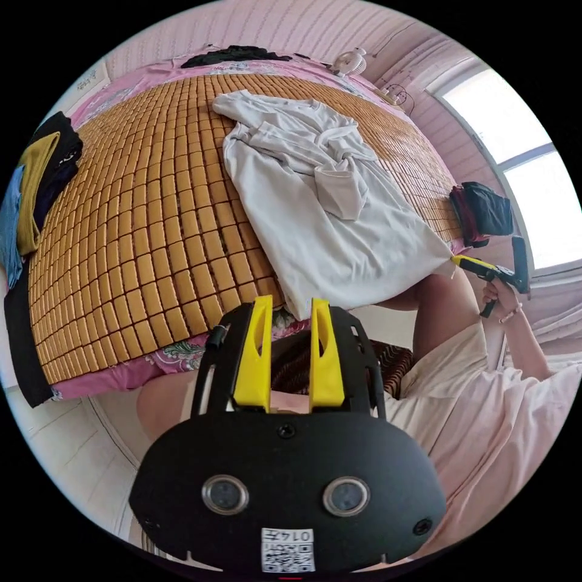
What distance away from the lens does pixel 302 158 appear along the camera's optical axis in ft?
0.998

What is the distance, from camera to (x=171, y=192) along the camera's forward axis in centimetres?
22.5

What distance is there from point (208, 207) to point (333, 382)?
0.303 m

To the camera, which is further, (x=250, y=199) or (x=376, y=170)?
(x=376, y=170)

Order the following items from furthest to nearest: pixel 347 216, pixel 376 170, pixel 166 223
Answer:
pixel 376 170, pixel 347 216, pixel 166 223

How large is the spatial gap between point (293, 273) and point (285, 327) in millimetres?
97

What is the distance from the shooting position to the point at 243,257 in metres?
0.255

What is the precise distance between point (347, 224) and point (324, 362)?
32.6 centimetres

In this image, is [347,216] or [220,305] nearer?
[220,305]

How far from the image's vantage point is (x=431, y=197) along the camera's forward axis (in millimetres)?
532

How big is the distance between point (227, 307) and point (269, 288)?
0.070 meters

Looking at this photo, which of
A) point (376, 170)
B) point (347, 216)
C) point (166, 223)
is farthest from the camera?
point (376, 170)

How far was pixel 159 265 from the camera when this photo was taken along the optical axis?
0.707 ft

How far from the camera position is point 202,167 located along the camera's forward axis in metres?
0.244

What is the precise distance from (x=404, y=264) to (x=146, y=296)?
54.9cm

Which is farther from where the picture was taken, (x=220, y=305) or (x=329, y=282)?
(x=329, y=282)

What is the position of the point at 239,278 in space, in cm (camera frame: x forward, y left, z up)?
(25.0, 8.3, 2.7)

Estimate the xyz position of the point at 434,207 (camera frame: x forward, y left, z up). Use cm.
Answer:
(52.6, -60.1, 38.3)

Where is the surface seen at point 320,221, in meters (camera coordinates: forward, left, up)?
(0.305, -0.050, 0.142)

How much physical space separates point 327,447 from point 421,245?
0.572m

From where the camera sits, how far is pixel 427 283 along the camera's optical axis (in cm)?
48.3

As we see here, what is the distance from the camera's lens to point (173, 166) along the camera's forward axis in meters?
0.227

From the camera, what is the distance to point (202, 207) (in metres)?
0.244
